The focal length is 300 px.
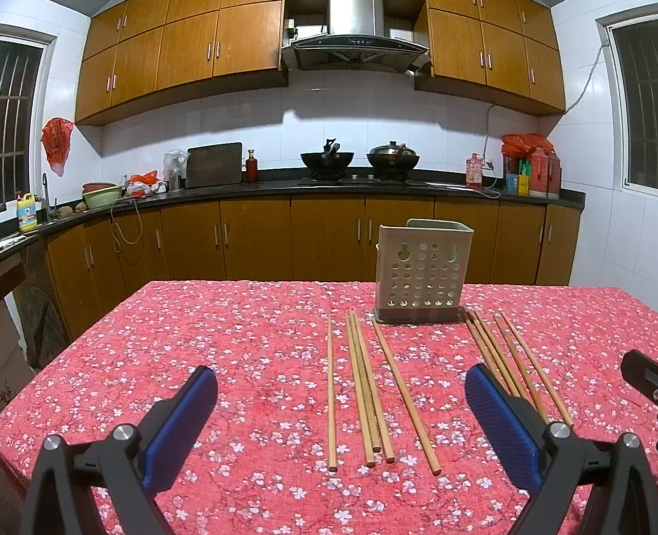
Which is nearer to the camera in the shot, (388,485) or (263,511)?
(263,511)

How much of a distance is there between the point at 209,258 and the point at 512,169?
7.057 ft

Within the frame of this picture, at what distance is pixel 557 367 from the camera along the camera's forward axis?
11.38 inches

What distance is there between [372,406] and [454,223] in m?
0.297

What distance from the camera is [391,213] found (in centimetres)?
151.5

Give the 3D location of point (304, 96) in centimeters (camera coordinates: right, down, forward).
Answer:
(-18.0, -117.8, 182.7)

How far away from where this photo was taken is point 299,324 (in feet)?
1.406

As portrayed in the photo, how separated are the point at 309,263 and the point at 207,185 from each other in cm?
97.5

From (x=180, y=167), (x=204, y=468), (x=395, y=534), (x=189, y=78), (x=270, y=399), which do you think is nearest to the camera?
(x=395, y=534)

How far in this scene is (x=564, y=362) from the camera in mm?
295

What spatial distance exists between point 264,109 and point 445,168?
1344mm

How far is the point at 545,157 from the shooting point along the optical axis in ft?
5.150

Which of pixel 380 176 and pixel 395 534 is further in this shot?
pixel 380 176

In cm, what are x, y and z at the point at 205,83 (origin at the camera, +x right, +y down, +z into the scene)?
(-78.6, -117.3, 152.2)

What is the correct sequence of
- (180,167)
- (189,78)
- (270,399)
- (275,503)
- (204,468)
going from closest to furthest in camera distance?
(275,503) < (204,468) < (270,399) < (189,78) < (180,167)

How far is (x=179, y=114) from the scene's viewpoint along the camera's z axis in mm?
1827

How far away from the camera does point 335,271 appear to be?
160.4cm

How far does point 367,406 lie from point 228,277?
146.3 centimetres

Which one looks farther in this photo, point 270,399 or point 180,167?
point 180,167

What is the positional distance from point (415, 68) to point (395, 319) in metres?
1.977

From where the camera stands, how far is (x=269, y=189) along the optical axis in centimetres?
146.7

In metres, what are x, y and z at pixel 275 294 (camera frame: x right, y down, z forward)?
(-0.094, 0.047, 0.523)

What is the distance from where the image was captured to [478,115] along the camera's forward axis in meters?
1.850
